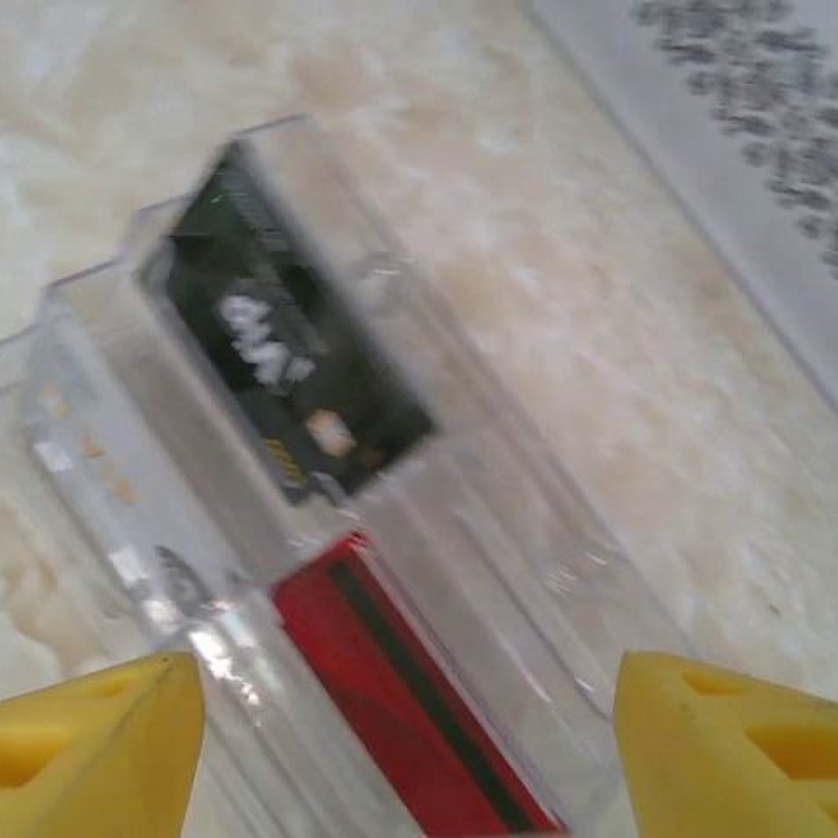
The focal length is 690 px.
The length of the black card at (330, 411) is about 8.4cm.
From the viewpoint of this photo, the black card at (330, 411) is 17.6cm away.
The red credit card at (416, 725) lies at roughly 17.5cm from the camera.
